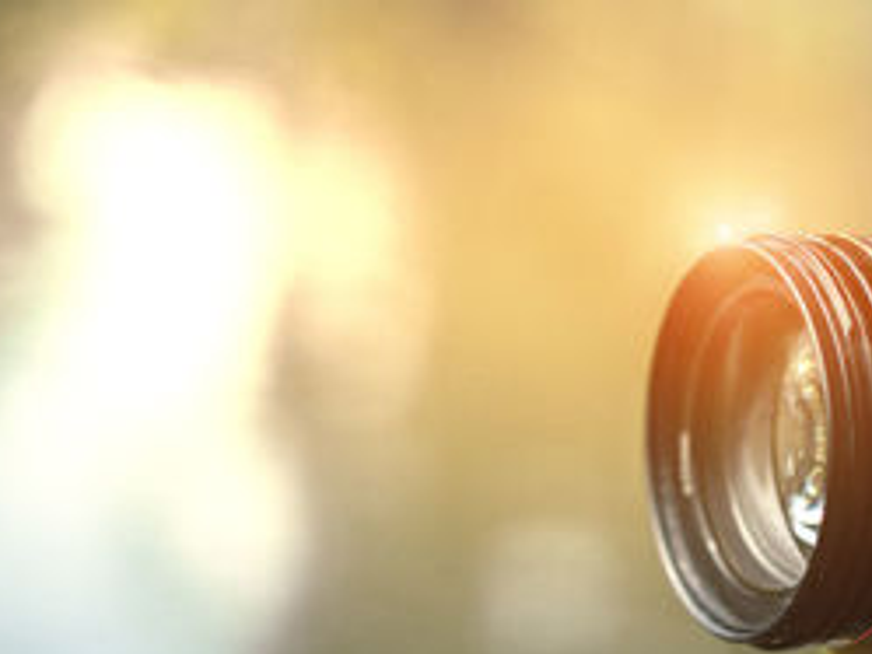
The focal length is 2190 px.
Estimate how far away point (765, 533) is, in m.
0.449
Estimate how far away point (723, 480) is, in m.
0.456
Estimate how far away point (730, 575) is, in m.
0.446
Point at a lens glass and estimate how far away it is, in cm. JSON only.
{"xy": [761, 442], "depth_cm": 45.7}
